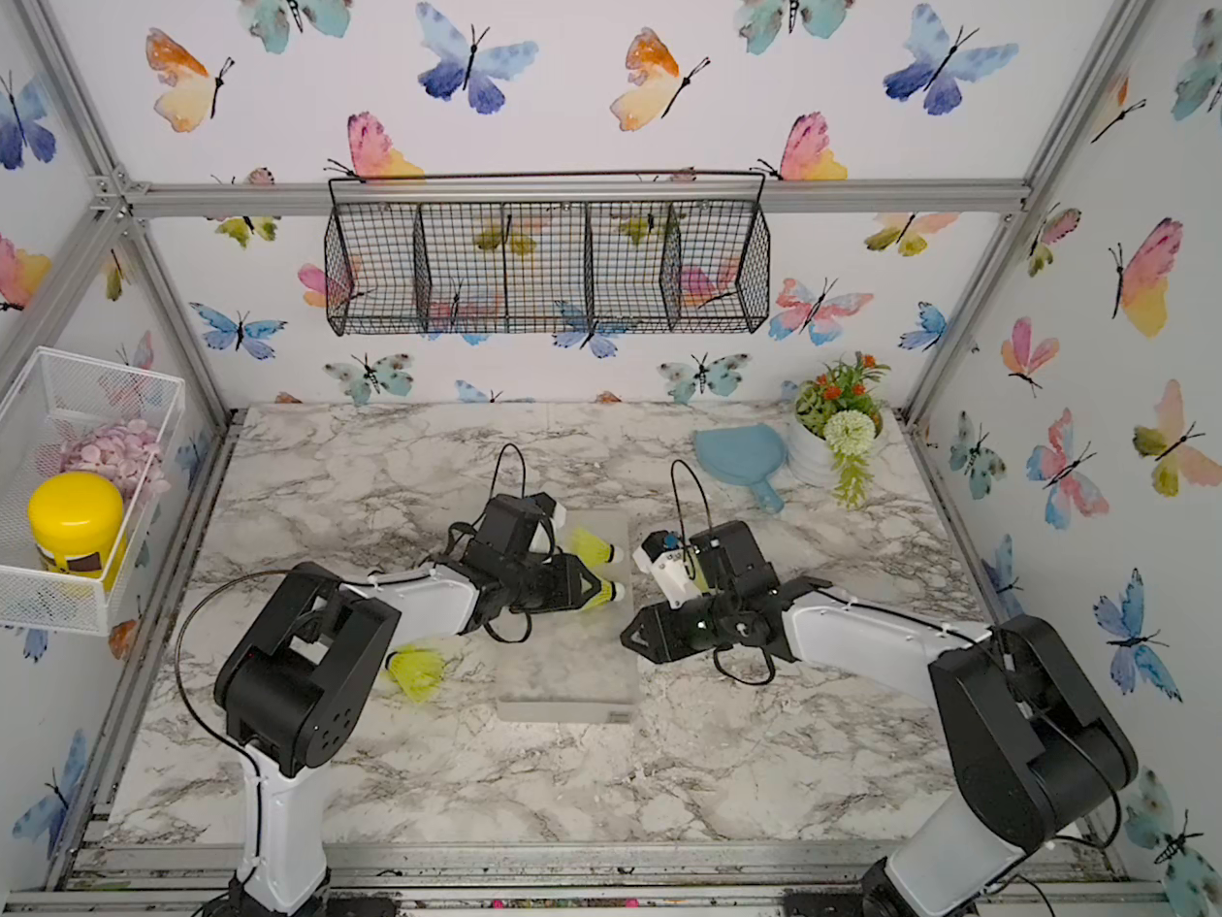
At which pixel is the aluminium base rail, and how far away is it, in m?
(582, 913), 0.777 m
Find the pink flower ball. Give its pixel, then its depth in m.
(129, 453), 0.705 m
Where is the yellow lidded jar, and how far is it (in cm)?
(77, 519), 64.1 cm
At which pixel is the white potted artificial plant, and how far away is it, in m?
(839, 415), 1.019 m
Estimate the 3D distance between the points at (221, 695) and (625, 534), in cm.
60.5
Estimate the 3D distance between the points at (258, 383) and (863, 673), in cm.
101.0
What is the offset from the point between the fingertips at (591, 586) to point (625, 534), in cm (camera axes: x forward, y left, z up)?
5.0, -5.1, 6.6
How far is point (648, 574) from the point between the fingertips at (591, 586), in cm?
11.7
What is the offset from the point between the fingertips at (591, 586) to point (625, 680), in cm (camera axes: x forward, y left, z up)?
-2.9, -4.1, -11.6
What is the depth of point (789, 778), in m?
0.861
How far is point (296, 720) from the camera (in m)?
0.512
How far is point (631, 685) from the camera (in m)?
0.928
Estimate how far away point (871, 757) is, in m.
0.878
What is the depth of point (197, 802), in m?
0.839
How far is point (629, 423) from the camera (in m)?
1.228
